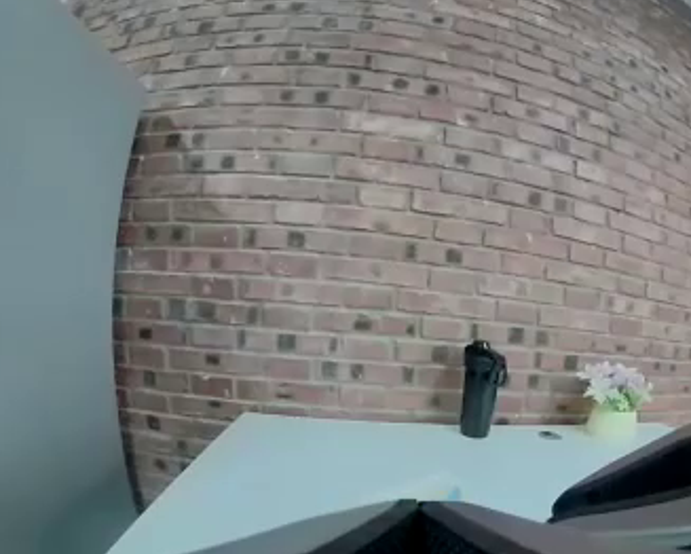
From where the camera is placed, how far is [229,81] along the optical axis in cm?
76.2

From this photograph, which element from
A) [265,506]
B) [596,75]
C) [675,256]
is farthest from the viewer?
[596,75]

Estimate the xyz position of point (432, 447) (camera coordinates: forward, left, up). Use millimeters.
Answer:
(538, -161, -328)

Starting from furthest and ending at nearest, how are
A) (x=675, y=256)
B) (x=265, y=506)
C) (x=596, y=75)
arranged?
1. (x=596, y=75)
2. (x=675, y=256)
3. (x=265, y=506)

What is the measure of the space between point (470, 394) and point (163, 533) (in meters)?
0.575

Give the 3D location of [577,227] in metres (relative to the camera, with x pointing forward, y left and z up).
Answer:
(0.687, -0.577, 0.153)

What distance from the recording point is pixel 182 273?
0.733 meters

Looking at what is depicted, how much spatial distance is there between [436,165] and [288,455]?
2.225 feet

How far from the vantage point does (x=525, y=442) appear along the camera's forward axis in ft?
1.772

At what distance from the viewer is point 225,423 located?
0.705m

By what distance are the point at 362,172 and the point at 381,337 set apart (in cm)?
37.3

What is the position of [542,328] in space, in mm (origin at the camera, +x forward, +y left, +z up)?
(676, -477, -112)

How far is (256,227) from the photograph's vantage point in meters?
0.730

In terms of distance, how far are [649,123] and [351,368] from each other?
1144mm

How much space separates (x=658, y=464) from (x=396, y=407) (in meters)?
0.639

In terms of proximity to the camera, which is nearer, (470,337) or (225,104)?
(470,337)

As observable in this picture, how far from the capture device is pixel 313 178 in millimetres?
731

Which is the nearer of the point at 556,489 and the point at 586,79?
the point at 556,489

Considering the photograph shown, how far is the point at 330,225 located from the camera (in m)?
0.721

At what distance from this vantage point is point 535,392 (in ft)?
2.179

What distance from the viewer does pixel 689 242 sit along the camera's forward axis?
66.0cm

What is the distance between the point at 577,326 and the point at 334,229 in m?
0.649

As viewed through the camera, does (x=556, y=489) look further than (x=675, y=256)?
No
